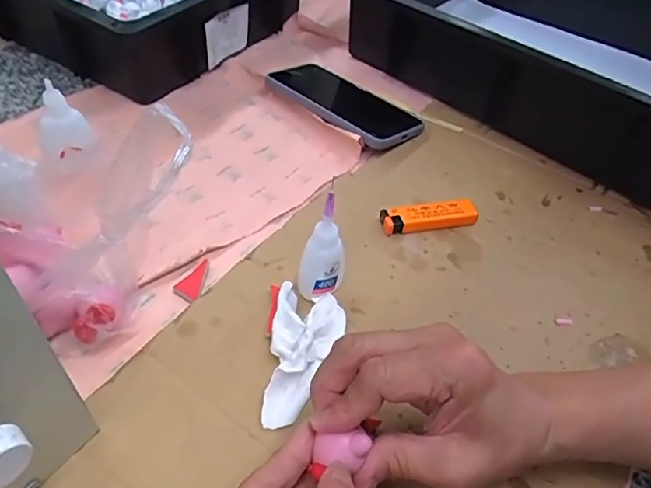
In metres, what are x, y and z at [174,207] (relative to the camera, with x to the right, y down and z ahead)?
(-0.126, -0.030, 0.434)

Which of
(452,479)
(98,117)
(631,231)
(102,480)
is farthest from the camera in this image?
(98,117)

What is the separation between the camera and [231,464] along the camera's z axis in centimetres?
29.4

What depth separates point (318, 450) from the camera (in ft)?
0.832

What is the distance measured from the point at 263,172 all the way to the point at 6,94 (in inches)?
11.52

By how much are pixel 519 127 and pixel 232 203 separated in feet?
0.937

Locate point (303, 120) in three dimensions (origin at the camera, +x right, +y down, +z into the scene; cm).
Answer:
(-2.2, -12.7, 53.5)

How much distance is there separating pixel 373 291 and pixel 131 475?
199 mm

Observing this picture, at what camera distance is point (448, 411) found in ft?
0.791

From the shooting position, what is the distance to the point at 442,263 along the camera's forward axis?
16.29 inches

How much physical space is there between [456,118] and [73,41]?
1.308 ft

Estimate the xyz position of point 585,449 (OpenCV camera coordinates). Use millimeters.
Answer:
(138, 109, 276)

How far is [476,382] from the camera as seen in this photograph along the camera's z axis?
0.237m

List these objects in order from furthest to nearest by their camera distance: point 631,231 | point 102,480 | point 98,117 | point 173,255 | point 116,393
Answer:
point 98,117 → point 631,231 → point 173,255 → point 116,393 → point 102,480

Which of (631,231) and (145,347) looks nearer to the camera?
(145,347)

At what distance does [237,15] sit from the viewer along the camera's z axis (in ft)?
1.932

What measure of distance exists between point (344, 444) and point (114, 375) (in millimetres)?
165

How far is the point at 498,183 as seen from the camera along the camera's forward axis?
48.7 centimetres

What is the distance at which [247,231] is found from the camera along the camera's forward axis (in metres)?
0.425

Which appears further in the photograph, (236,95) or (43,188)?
(236,95)

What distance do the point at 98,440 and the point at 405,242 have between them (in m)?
0.259

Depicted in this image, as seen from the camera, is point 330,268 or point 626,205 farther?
point 626,205

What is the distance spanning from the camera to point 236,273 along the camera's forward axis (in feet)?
1.283
